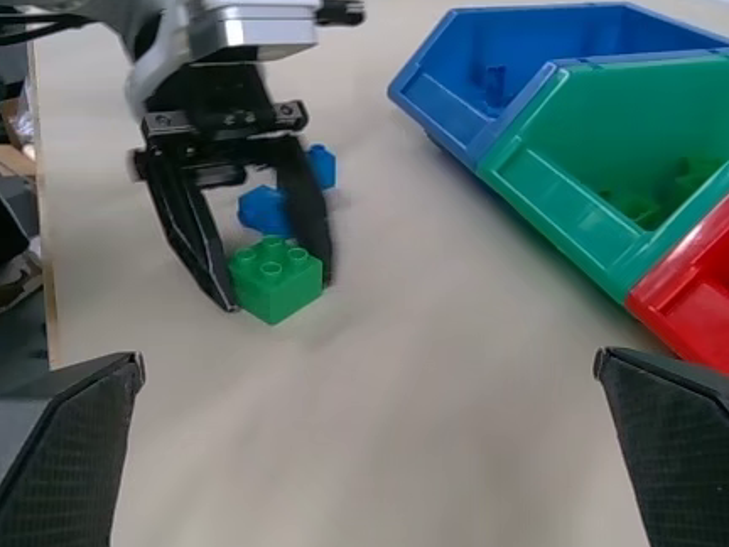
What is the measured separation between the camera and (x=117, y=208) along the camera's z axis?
0.350m

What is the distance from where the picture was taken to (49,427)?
6.9 cm

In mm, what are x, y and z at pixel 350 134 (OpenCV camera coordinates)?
(-10, -92, 447)

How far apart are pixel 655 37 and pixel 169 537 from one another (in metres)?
0.425

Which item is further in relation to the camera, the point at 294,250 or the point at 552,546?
the point at 294,250

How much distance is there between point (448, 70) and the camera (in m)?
0.435

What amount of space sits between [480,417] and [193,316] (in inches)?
4.99

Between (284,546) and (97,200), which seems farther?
(97,200)

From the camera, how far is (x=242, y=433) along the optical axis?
9.12 inches

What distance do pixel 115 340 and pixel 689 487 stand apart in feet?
0.771

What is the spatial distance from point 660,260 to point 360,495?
146mm

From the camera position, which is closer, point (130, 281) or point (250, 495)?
point (250, 495)

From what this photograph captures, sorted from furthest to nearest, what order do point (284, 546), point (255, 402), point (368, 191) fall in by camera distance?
1. point (368, 191)
2. point (255, 402)
3. point (284, 546)

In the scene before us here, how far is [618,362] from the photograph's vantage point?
99 mm

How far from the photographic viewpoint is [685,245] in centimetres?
25.4

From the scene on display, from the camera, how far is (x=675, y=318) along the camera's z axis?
0.818 feet

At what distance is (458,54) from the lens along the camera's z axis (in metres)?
0.433

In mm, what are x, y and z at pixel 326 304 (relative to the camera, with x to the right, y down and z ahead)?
(-17, 14, 294)

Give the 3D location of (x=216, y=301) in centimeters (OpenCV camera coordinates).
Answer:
(-6.4, 1.2, 28.4)

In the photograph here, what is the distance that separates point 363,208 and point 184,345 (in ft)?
0.450

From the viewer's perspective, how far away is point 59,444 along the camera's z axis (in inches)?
2.77

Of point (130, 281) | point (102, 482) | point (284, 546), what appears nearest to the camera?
point (102, 482)

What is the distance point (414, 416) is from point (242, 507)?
72 mm
